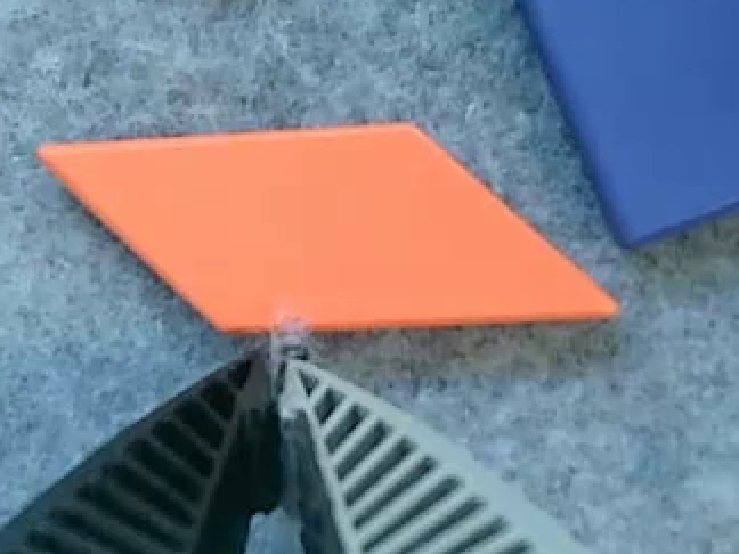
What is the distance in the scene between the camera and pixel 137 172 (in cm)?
12.8

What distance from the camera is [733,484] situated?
0.130m

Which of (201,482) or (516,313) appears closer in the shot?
(201,482)

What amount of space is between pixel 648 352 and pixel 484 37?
45 mm

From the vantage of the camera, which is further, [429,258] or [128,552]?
[429,258]

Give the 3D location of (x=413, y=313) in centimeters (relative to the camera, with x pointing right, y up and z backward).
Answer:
(0.5, -0.4, -12.5)

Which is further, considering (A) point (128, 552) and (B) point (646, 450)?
(B) point (646, 450)

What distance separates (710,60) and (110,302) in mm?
82

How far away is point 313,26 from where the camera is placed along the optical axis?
13.5 cm

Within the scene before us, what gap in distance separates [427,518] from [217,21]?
0.246 feet

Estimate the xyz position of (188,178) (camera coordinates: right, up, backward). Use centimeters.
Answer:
(-2.3, 1.2, -12.7)

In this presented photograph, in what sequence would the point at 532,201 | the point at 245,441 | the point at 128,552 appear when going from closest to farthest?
the point at 128,552 → the point at 245,441 → the point at 532,201

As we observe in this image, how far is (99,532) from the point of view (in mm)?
94

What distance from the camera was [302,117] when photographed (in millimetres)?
135

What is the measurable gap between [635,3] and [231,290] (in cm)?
6.0

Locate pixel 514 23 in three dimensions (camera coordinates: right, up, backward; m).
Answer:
(0.019, 0.033, -0.133)

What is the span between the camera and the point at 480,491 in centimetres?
9.5

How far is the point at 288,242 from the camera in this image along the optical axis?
12.6 centimetres

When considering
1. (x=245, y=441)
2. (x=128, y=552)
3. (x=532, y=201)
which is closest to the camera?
(x=128, y=552)

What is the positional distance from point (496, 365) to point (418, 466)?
0.116ft

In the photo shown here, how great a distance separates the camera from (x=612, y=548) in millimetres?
131

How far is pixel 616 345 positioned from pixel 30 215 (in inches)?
3.10

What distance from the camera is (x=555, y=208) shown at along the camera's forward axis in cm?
13.3
